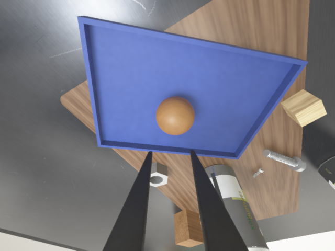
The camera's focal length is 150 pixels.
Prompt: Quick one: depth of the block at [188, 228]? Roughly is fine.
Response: The range from the camera to the block at [188, 228] is 34 centimetres.

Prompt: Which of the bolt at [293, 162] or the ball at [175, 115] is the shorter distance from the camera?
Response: Between the ball at [175, 115] and the bolt at [293, 162], the nearer to the camera turns out to be the ball.

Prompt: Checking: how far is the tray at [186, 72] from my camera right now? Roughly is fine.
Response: The tray at [186, 72] appears at a camera distance of 16 centimetres.

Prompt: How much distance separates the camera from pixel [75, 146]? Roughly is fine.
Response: The image puts pixel [75, 146] at a depth of 23 centimetres.

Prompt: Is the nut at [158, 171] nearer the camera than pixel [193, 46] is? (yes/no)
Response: No.

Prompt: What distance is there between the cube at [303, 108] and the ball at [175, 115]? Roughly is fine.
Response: Going straight from the cube at [303, 108] to the ball at [175, 115] covers 15 centimetres.

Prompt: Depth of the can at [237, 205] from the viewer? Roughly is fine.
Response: The can at [237, 205] has a depth from the camera of 20 centimetres.

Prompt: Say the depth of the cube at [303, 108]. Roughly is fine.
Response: From the look of it, the cube at [303, 108] is 17 centimetres from the camera.

